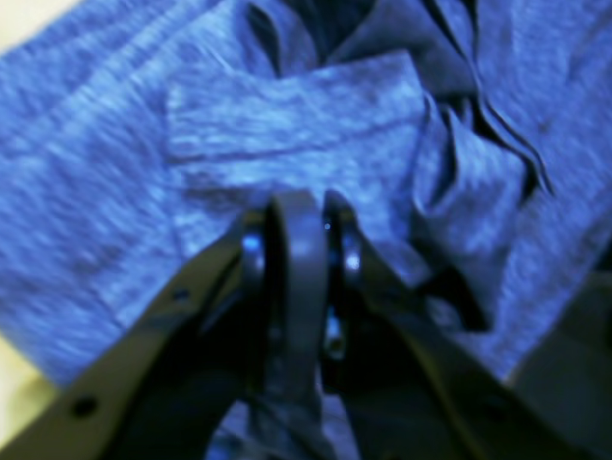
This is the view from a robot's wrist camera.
distance the surface at (33, 333) to the T-shirt near (87, 175) = 42 mm
the surface at (181, 253) distance from the surface at (560, 60) = 185 mm
camera range to the T-shirt near (87, 175) = 115 mm
